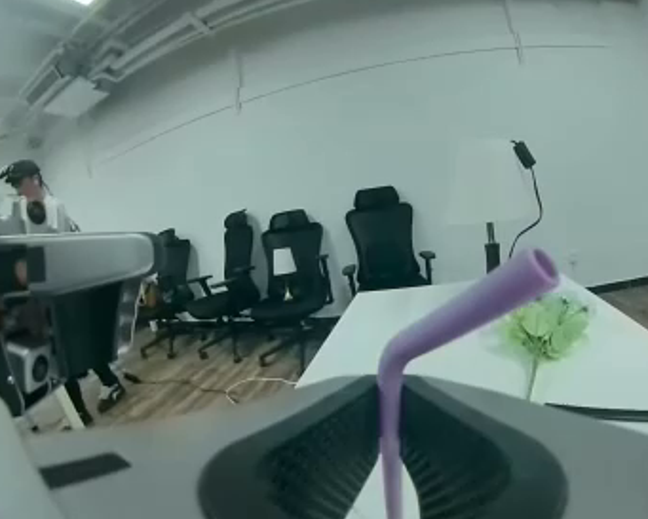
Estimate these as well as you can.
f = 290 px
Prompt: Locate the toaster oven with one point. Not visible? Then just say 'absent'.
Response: absent

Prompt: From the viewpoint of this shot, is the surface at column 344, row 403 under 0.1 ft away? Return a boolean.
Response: False

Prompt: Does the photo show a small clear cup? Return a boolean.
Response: False

